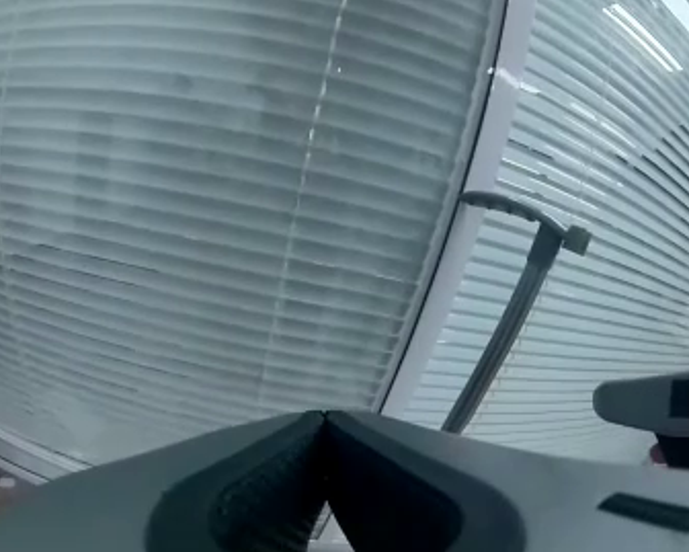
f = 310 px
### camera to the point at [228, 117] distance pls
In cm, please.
Looks like 26.4 cm.

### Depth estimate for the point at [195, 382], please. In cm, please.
Depth: 36.3 cm.

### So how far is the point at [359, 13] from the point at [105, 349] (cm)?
Roughly 48.8 cm.

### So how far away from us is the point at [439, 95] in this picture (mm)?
The depth is 279 mm.

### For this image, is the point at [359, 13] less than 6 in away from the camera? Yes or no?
No.

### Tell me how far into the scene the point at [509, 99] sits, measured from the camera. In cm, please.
28.3 cm, roughly.

